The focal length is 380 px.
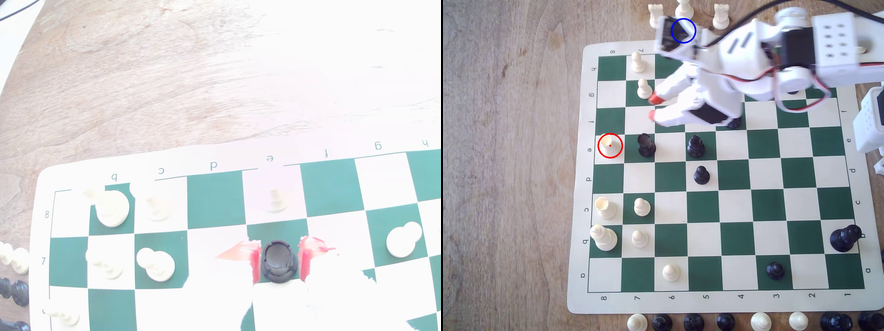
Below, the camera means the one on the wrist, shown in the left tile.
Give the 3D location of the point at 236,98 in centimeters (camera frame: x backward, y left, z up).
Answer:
(-27.9, -1.1, 5.0)

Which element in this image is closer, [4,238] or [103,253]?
[103,253]

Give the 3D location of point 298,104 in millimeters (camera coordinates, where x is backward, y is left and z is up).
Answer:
(-268, -56, 44)

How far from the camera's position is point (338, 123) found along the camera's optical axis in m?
0.255

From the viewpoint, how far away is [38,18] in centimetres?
40.4

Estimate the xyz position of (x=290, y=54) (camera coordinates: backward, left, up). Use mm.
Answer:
(-291, -55, 90)

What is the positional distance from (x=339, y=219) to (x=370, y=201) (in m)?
0.024

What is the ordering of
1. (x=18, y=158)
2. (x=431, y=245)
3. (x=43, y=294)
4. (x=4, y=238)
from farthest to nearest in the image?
(x=18, y=158)
(x=4, y=238)
(x=43, y=294)
(x=431, y=245)

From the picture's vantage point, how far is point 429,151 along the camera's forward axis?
0.232m

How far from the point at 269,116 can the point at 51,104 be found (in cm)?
20.3

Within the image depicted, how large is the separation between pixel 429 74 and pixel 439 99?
0.086 feet

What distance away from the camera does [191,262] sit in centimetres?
22.7

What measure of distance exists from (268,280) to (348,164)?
0.305 feet

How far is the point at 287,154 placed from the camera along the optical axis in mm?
250

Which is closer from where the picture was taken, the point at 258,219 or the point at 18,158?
the point at 258,219

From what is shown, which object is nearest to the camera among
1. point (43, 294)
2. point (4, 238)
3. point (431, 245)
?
point (431, 245)

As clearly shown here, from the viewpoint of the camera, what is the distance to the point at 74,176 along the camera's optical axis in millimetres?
271

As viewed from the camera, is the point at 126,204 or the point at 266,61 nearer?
the point at 126,204

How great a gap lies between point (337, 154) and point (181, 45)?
167 mm

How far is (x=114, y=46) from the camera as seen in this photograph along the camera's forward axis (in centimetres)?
33.3

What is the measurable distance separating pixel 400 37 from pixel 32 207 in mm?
347

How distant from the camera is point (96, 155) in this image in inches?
10.90

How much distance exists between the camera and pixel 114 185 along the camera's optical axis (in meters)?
0.261
